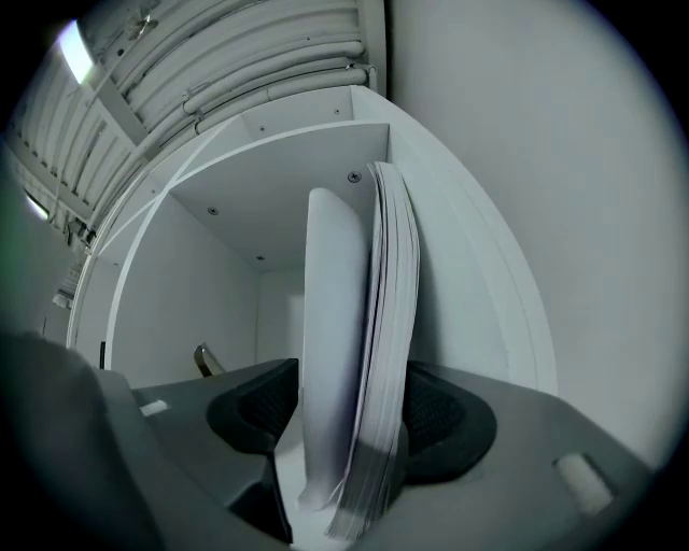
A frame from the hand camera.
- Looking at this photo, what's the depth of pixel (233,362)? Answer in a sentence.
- The range from the camera to pixel (233,362) is 8.5 in.
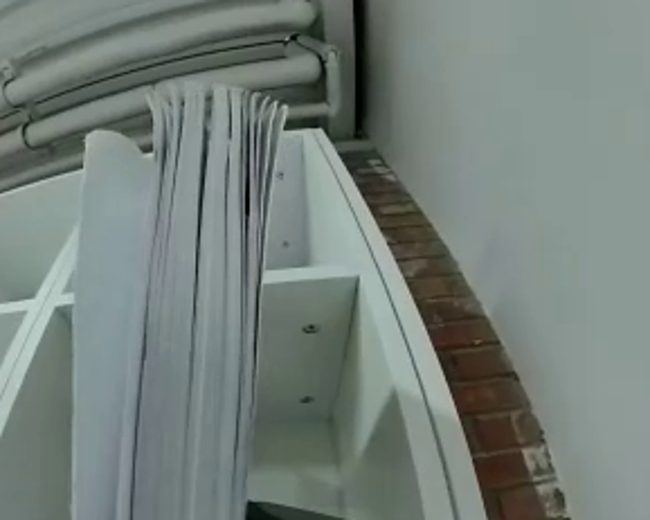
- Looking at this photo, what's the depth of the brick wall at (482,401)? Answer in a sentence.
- The range from the camera to the brick wall at (482,401) is 20.6 in.
